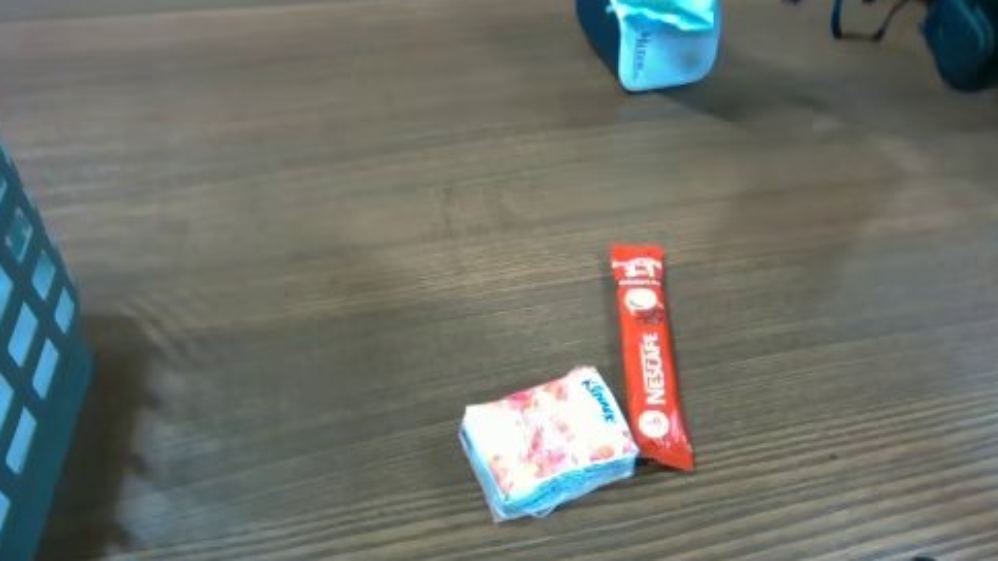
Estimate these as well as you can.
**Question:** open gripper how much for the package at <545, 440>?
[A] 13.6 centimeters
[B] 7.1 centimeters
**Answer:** B

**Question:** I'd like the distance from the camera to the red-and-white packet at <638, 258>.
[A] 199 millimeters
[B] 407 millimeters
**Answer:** B

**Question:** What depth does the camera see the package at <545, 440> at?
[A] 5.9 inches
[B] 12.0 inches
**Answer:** B

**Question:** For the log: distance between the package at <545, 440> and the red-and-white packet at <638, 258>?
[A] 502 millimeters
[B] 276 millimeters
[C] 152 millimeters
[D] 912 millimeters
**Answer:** C

